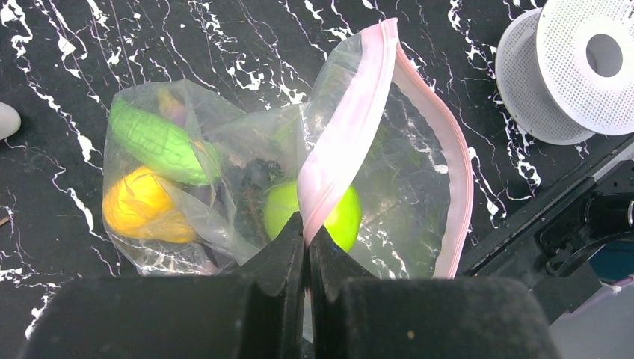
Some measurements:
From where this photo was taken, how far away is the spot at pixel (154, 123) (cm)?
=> Roughly 28.3 centimeters
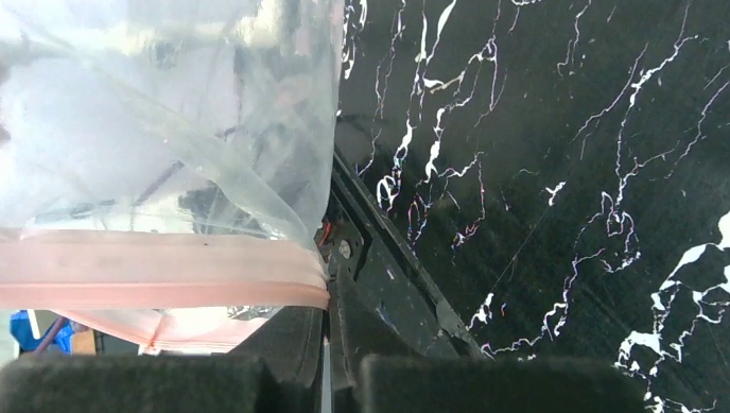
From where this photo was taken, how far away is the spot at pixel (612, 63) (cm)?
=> Roughly 21.0 centimeters
